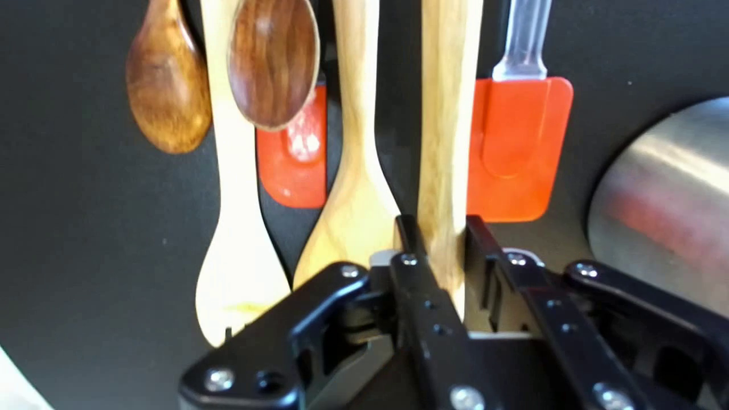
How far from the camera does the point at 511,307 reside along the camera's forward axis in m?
0.11

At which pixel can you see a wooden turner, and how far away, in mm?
(358,211), 231 mm

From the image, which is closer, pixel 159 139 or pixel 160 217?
pixel 159 139

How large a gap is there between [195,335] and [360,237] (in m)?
0.15

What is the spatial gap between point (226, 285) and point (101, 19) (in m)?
0.16

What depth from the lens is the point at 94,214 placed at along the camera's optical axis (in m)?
0.25

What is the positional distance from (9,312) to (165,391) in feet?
0.39

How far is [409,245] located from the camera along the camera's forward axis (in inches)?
5.58

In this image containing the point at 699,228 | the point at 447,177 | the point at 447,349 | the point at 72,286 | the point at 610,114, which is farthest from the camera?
the point at 72,286

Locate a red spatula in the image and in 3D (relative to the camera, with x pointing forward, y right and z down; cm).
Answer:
(517,151), at (23.3, 8.4, -3.1)

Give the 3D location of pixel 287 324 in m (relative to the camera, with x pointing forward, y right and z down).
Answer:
(0.098, -0.019, 0.028)

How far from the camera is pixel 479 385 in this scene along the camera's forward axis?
0.236ft

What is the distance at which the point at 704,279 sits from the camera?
17.0 cm

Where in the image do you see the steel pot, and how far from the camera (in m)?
(677, 199), 0.195 m

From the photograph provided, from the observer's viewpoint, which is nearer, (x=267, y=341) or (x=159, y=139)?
(x=267, y=341)

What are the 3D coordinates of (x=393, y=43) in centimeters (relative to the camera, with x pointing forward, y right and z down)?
(20.8, 1.3, -8.1)

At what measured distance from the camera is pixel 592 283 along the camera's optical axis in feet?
0.38

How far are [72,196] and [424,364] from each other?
246 mm

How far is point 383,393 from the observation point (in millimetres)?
81

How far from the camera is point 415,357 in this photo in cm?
8.4

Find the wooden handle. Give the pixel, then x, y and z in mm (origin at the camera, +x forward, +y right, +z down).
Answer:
(447,143), at (150, 29, -23)
